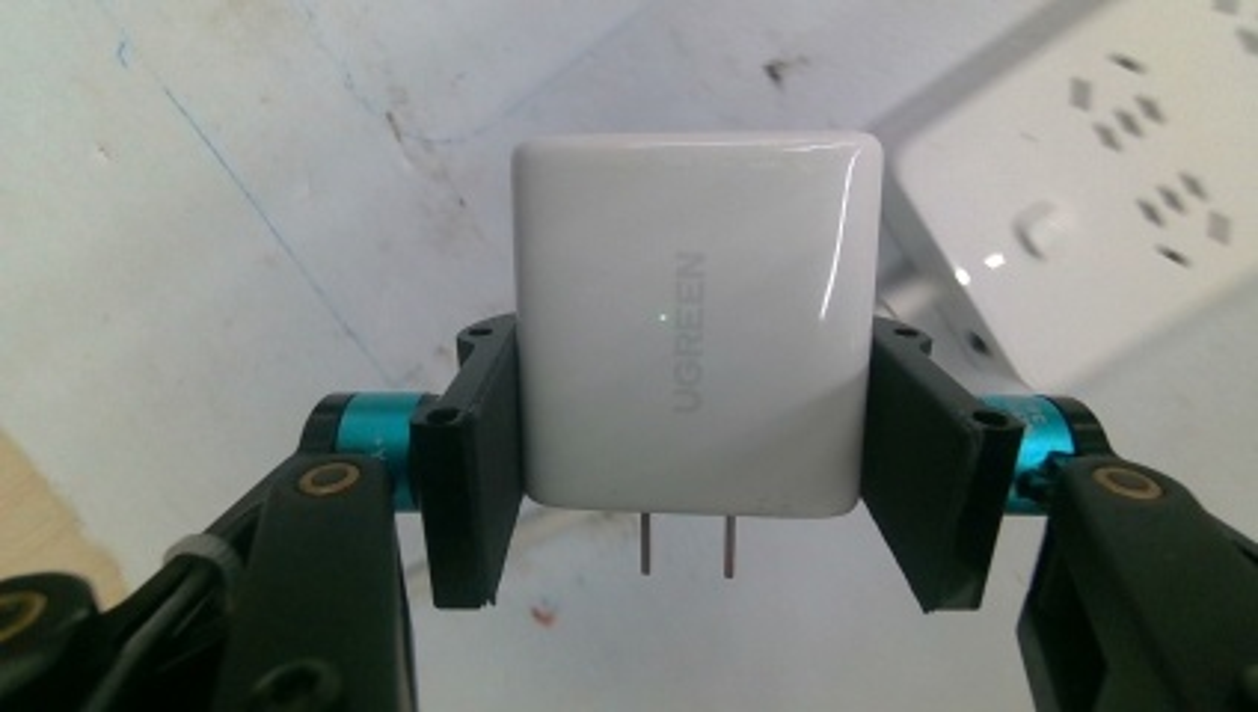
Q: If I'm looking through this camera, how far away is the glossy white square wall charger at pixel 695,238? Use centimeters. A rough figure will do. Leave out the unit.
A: 9
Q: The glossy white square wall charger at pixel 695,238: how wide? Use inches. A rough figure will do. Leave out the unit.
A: 2
